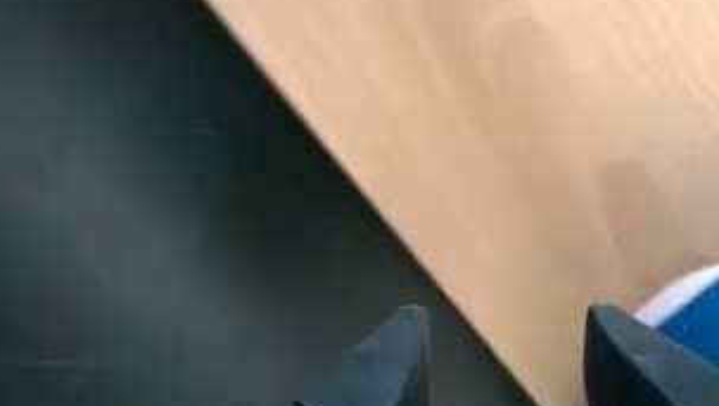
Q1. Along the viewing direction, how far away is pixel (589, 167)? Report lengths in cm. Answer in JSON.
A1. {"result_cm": 23}

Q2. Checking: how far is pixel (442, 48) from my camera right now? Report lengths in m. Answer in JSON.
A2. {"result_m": 0.23}

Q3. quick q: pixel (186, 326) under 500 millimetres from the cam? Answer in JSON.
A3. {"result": true}

